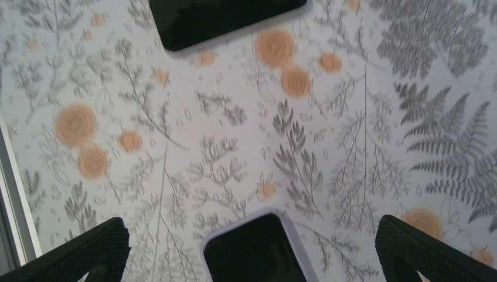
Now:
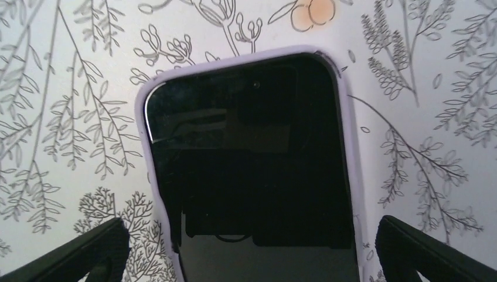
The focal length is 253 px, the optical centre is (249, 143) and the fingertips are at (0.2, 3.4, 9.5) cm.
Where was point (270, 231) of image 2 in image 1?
out of view
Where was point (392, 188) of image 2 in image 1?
[326, 261]
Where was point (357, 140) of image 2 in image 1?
[301, 242]
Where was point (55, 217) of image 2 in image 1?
out of view
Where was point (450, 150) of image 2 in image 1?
[346, 236]
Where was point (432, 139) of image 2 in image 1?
[335, 233]
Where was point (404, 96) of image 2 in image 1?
[315, 217]
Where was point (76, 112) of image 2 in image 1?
[170, 259]
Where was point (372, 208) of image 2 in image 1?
[320, 275]
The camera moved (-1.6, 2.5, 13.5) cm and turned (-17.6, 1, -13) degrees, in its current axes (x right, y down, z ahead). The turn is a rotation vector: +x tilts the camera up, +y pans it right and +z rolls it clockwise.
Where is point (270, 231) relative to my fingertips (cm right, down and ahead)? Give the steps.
Same point in image 1: out of view, so can't triangulate
Depth ~ 10.7 cm
Right of the camera = (x - centre x) * depth / focal length = (270 - 249) * 10.7 / 253 = 0.9 cm
Down from the camera = (y - centre y) * depth / focal length = (231 - 143) * 10.7 / 253 = 3.7 cm
From the fingertips = (right, down, depth) - fingertips = (0.9, 3.7, 10.7) - (0.2, 3.4, 9.5) = (0.7, 0.3, 1.2) cm
Between the fingers? maybe
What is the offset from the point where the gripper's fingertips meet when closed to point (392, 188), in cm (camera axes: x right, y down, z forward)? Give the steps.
Same point in image 1: (326, 261)
Lens distortion: small
With the camera's turn undone = (326, 261) rotated by (17.6, -1, 13) degrees = (297, 188)
Disparity in x = 297 - 392 = -95 px
Pixels from centre = 297 - 249 = 48 px
Depth = (focal length * move right - pixels from centre * move ahead) / disparity = (253 * (-1.6) - 48 * 13.5) / (-95) = (-404.8 - 648) / (-95) = -1052.8 / (-95) = 11.1 cm
Right of the camera = (x - centre x) * depth / focal length = (392 - 249) * 11.1 / 253 = 6.3 cm
Down from the camera = (y - centre y) * depth / focal length = (188 - 143) * 11.1 / 253 = 2.0 cm
From the fingertips = (right, down, depth) - fingertips = (6.3, 2.0, 11.1) - (0.2, 3.4, 9.5) = (6.1, -1.4, 1.6) cm
Between the fingers? no
